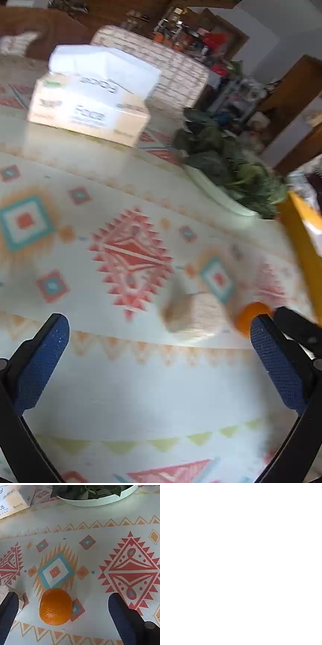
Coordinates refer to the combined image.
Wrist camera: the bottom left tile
Input: Quick check: how far is the orange at pixel (x=56, y=606) from the tissue box at pixel (x=5, y=500)? Tell me briefly.
Output: Around 26.7 cm, point to point.
Input: How wide is the orange at pixel (x=56, y=606), so I know how far to open the claw? Tell me briefly.
Output: Just about 3.1 cm.
Input: How far back from the lens is the orange at pixel (x=56, y=606)? Answer in a sentence.
Output: I'd estimate 12.5 cm.
Input: Camera-to-tissue box at pixel (x=5, y=500) range? Tell me briefly.
Output: Somewhere near 29.8 cm.
